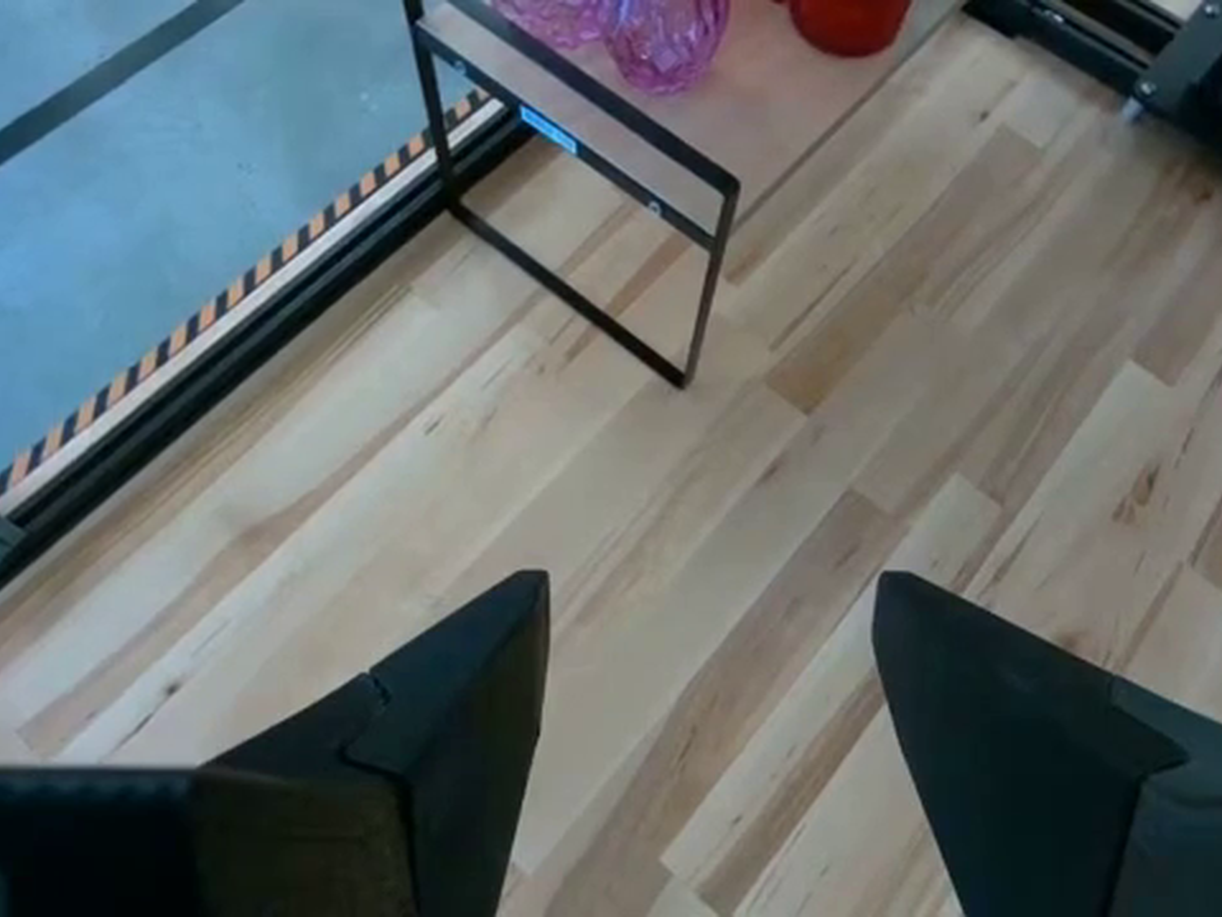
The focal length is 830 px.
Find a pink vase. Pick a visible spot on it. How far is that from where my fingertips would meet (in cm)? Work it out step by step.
Where the fingertips would meet: pixel (726, 609), depth ≈ 11.0 cm
Pink vase: pixel (663, 39), depth ≈ 37.9 cm
Forward = object depth - fingertip depth = 37.9 - 11.0 = 26.9 cm
Right of the fingertips ≈ -0.4 cm
Down from the fingertips ≈ -21.5 cm
Distance = √(forward² + right² + down²) = √(26.9² + (-0.4)² + (-21.5)²) = 34.4 cm
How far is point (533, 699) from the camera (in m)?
0.096
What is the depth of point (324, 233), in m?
0.530
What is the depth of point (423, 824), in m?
0.062
